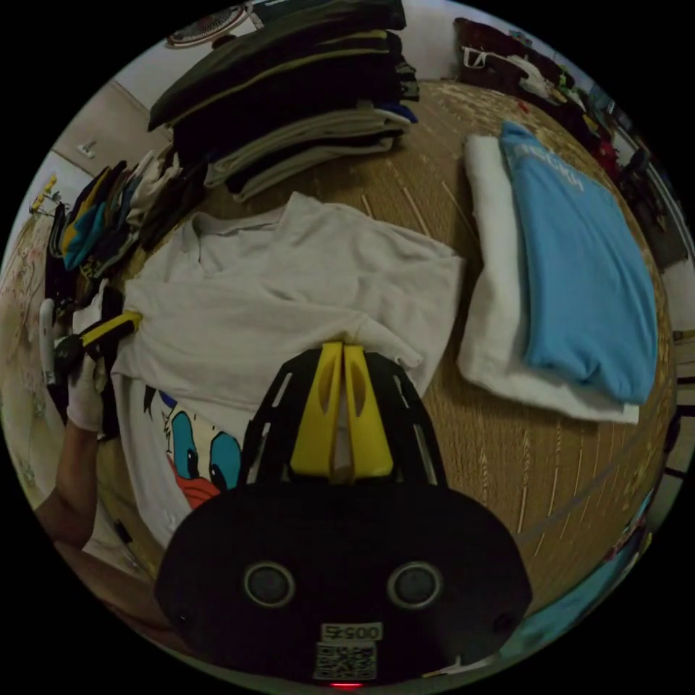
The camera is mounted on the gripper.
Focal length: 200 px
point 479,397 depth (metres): 0.186
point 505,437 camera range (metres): 0.176
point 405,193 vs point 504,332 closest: point 504,332
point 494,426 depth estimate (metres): 0.180
